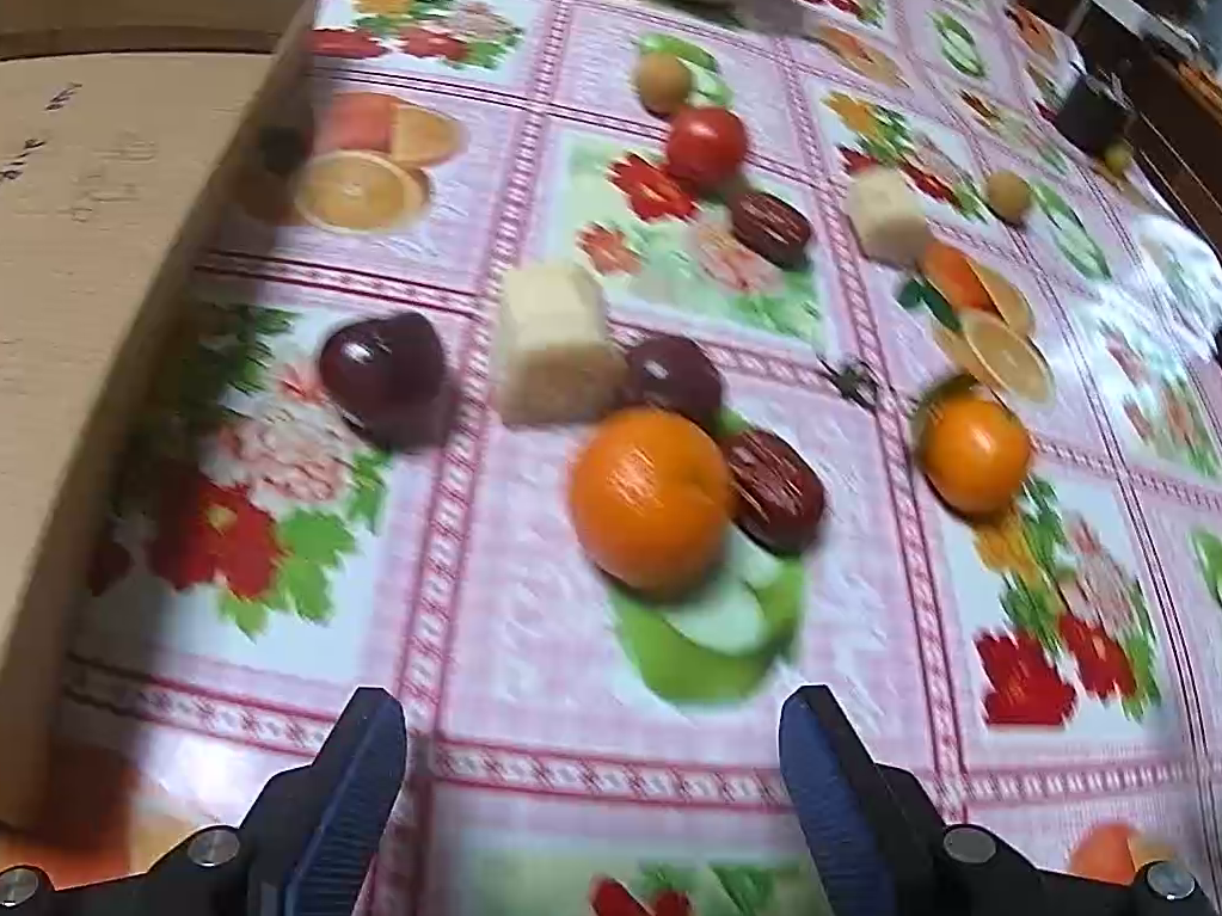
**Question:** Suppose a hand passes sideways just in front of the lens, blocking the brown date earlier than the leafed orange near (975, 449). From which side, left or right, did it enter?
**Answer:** left

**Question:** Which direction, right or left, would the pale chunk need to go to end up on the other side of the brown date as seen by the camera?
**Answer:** right

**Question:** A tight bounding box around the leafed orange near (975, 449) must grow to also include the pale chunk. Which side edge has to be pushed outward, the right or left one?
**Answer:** left

